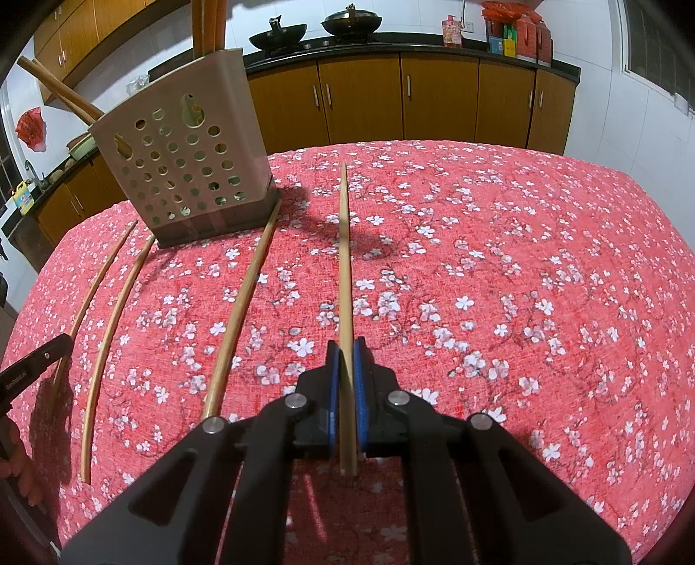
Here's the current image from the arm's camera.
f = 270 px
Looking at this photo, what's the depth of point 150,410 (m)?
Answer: ~0.114 meters
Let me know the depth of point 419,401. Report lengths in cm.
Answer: ~7.7 centimeters
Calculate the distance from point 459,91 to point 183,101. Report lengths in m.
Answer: ~1.382 meters
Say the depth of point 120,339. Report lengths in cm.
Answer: ~14.8 centimeters
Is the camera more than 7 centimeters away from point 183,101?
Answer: Yes
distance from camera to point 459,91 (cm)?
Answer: ~98.9 centimeters
